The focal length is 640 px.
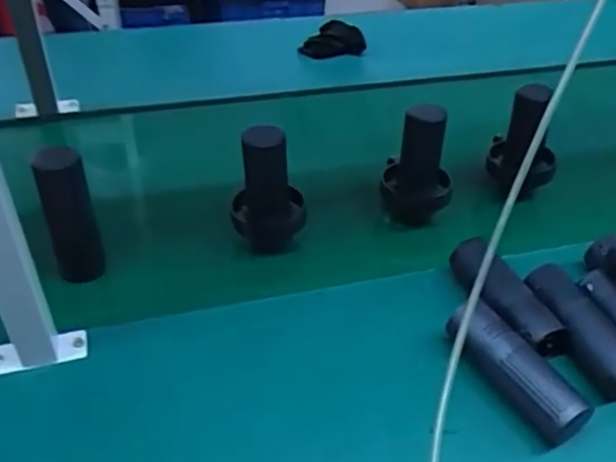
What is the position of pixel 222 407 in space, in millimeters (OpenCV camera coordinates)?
(-99, 203, 734)

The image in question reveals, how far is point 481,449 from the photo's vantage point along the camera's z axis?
2.076 feet

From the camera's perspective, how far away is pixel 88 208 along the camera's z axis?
0.747 meters

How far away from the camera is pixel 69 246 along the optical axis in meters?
0.773

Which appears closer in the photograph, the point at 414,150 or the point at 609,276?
the point at 609,276

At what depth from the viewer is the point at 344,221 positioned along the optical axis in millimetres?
893

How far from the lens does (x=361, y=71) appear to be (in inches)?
50.83

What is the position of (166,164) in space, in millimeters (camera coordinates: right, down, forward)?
(-281, -132, 1260)

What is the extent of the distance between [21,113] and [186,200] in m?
0.418

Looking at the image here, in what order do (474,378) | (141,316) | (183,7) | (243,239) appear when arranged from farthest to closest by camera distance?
(183,7) > (243,239) > (141,316) > (474,378)

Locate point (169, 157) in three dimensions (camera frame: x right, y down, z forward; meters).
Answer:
(-0.272, -0.144, 1.244)

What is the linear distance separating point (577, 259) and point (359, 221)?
29.8cm

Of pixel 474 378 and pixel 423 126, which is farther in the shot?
pixel 423 126

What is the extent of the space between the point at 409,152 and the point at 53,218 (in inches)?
18.17

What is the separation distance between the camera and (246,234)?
0.827 meters

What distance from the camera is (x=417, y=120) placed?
31.87 inches

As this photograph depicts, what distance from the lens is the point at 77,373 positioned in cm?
71.9

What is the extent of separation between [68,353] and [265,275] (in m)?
0.242

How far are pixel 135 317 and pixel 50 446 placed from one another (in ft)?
0.535

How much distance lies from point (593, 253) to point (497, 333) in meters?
0.220

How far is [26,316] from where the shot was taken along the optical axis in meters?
0.648

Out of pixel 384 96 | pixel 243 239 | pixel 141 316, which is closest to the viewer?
pixel 141 316

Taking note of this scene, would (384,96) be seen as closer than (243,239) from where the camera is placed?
No
